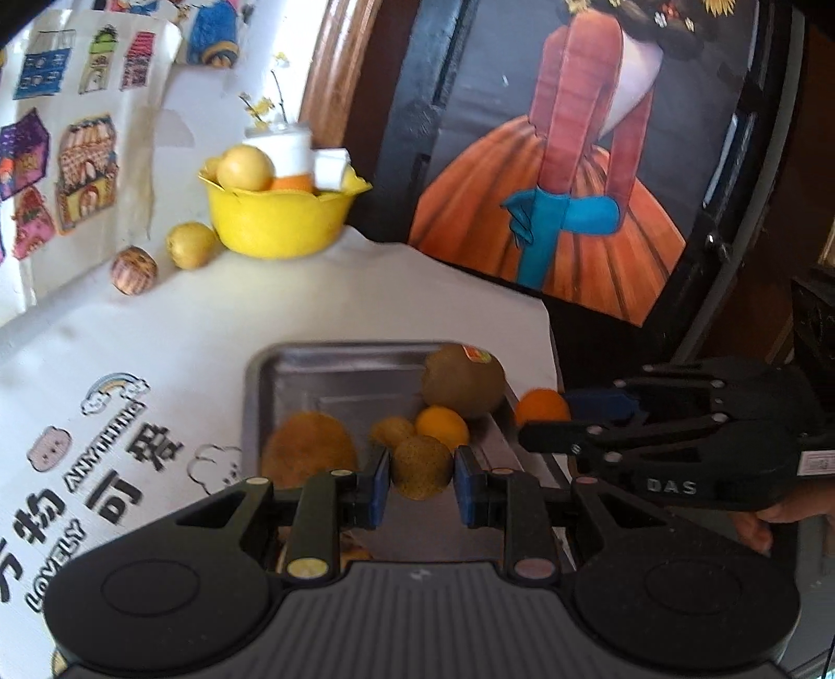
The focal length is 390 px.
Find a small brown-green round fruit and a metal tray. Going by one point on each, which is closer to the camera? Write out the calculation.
Small brown-green round fruit: pixel (421, 460), depth ~ 13.3 cm
Metal tray: pixel (364, 383), depth ~ 30.2 cm
Comparison: 13.3 < 30.2
Answer: small brown-green round fruit
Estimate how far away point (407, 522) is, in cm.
21.2
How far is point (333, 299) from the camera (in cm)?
39.6
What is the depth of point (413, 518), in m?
0.21
